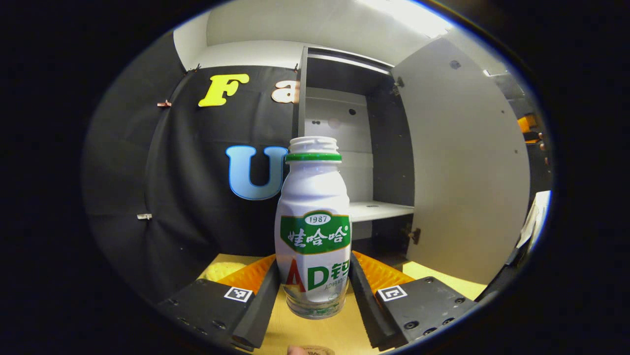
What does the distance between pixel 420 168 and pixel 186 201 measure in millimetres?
1009

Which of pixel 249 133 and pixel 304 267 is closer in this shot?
pixel 304 267

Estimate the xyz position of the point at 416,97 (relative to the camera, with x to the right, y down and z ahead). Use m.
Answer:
(0.331, -0.299, 0.364)

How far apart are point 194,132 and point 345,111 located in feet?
2.636

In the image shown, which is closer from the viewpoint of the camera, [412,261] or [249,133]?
[412,261]

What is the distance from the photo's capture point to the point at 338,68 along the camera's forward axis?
18.42 inches

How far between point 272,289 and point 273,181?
710 mm

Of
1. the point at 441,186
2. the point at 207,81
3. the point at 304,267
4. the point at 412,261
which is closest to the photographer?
the point at 304,267

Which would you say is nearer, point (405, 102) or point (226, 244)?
point (405, 102)

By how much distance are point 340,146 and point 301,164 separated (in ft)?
2.017

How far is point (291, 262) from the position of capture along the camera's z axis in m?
0.092

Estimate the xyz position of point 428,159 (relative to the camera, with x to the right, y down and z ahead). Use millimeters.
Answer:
(326, -65, 359)

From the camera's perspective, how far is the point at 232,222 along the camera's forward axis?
689mm

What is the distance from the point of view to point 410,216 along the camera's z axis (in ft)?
1.401

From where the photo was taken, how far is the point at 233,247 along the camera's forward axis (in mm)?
676

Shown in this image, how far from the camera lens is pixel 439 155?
1.041ft

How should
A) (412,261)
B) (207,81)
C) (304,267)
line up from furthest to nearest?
1. (207,81)
2. (412,261)
3. (304,267)

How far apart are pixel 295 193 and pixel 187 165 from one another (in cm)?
83.2

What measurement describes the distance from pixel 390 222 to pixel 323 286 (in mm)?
527

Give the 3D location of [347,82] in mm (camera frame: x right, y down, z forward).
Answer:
(152, -500, 581)

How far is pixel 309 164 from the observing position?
0.096 m

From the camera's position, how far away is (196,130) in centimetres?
63.6

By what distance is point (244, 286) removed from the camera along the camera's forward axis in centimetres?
7.5
